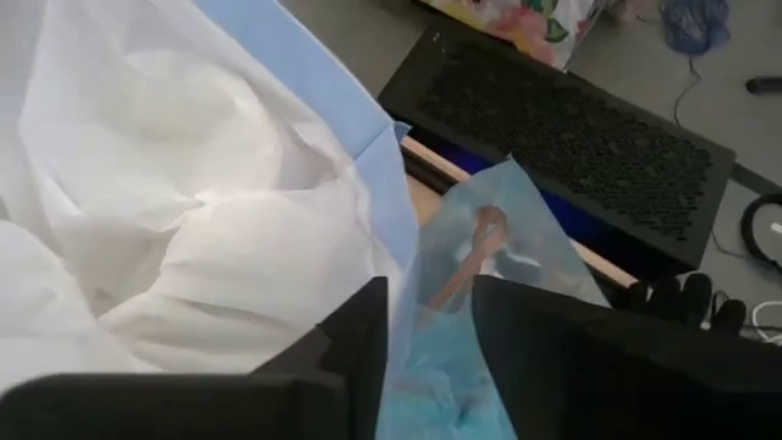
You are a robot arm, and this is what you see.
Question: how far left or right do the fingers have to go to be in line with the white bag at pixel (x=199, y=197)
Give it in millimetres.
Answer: left 87 mm

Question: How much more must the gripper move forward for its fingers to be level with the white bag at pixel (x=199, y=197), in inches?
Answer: 2.1 in

